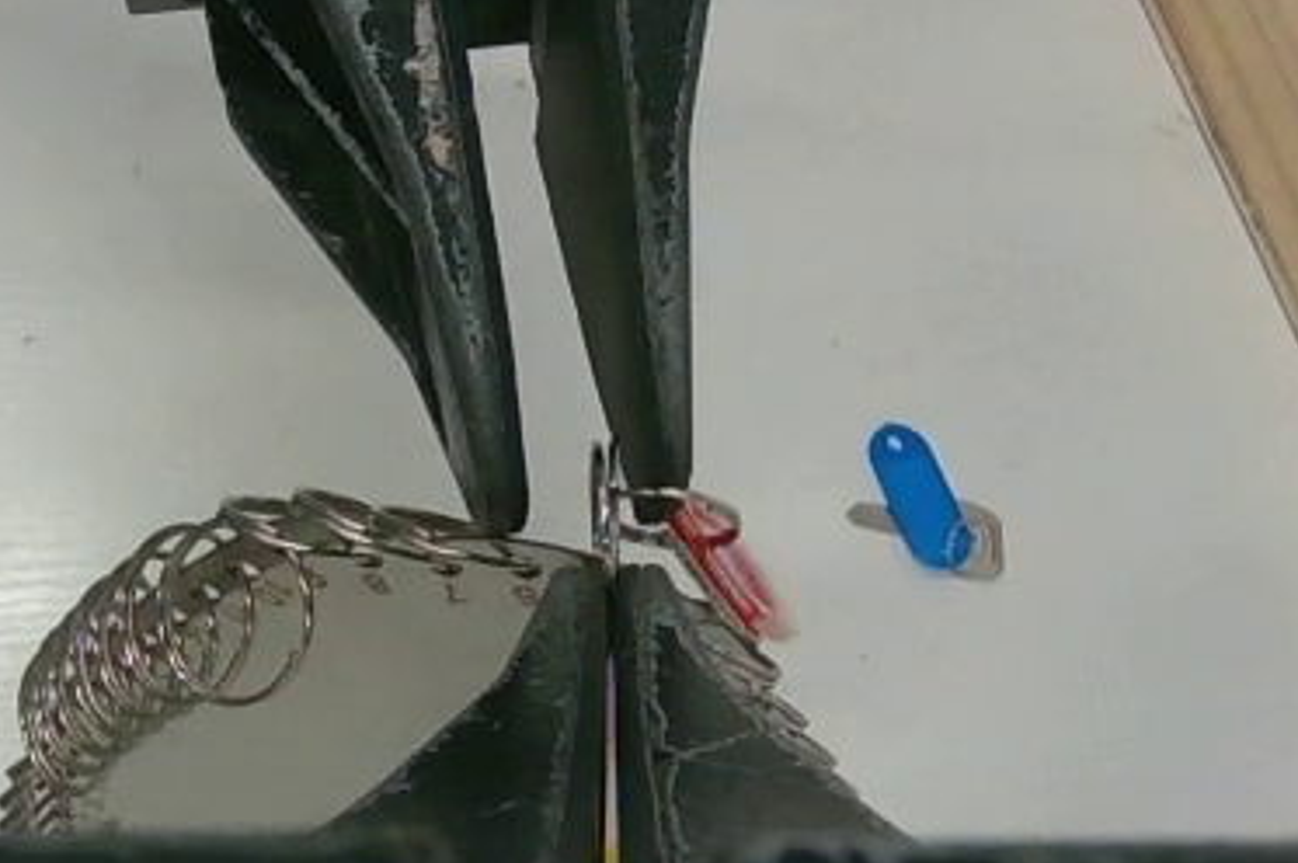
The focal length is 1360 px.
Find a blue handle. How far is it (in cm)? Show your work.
Position in the image: (930, 520)
Opposite edges: (884, 430), (955, 566)
Span in pixels = sqrt((955 - 884)^2 + (566 - 430)^2) = 153 px
True span ≈ 4.7 cm
Depth = focal length * true span / span in pixels = 1360 * 4.7 / 153 = 41.8 cm
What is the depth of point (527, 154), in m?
0.418
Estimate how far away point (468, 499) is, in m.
0.152
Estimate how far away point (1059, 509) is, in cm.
43.6
